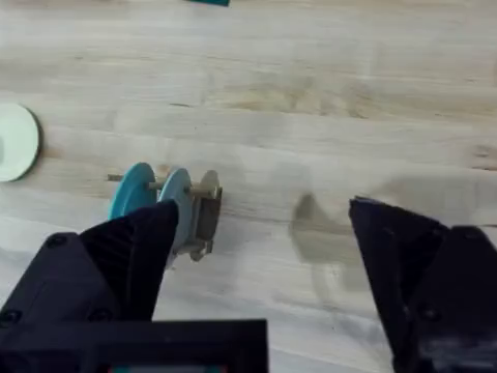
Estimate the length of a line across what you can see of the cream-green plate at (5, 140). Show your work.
Actual size ~ 11.7 cm
Edges: (6, 103), (10, 180)
Size in pixels = sqrt((10 - 6)**2 + (180 - 103)**2) = 77 px
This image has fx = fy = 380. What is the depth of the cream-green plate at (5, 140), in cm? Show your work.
Depth = focal length * actual size / size in pixels = 380 * 11.7 / 77 = 57.7 cm
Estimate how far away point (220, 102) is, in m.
0.482
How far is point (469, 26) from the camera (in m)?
0.417
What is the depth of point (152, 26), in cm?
51.3
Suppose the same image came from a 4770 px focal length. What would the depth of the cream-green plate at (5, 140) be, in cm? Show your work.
Depth = focal length * actual size / size in pixels = 4770 * 11.7 / 77 = 724.8 cm
